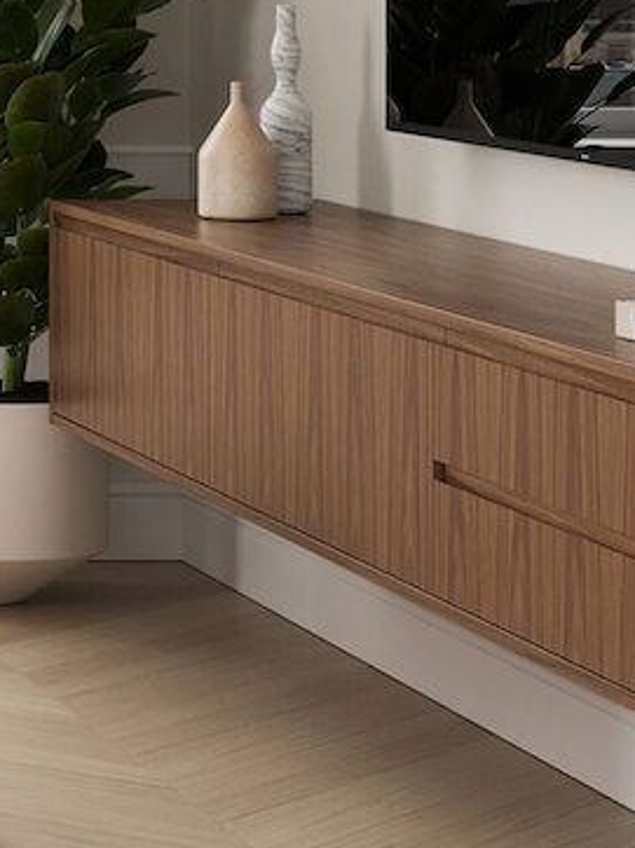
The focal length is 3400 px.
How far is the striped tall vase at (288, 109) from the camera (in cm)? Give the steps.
Edges: (276, 7), (305, 213)
Actual size ≈ 34.5 cm
Size in pixels = √((305 - 276)² + (213 - 7)²) = 208 px
Depth = focal length · actual size / size in pixels = 3400 · 34.5 / 208 = 563.9 cm
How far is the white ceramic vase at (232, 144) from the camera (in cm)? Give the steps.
Edges: (237, 81), (236, 222)
Actual size ≈ 22.5 cm
Size in pixels = √((237 - 236)² + (222 - 81)²) = 141 px
Depth = focal length · actual size / size in pixels = 3400 · 22.5 / 141 = 542.6 cm
